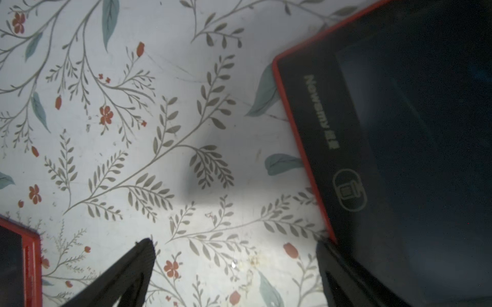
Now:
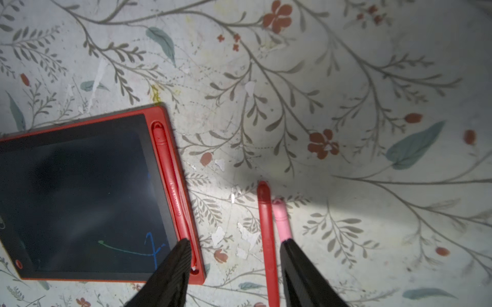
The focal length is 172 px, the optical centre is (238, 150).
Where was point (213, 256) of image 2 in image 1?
out of view
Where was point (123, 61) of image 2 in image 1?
out of view
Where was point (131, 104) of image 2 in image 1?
out of view
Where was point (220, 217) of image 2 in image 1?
out of view
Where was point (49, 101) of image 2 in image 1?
out of view
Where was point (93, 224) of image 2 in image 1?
out of view
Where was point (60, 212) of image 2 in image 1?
out of view
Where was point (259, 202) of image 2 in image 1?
out of view
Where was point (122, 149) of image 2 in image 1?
out of view
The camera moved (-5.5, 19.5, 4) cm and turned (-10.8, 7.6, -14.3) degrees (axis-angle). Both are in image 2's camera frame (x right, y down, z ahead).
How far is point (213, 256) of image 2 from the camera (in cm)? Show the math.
In image 1: out of view, so can't triangulate
Estimated depth: about 14.5 cm
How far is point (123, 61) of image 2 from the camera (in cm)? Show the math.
In image 1: out of view, so can't triangulate
Estimated depth: about 11.9 cm
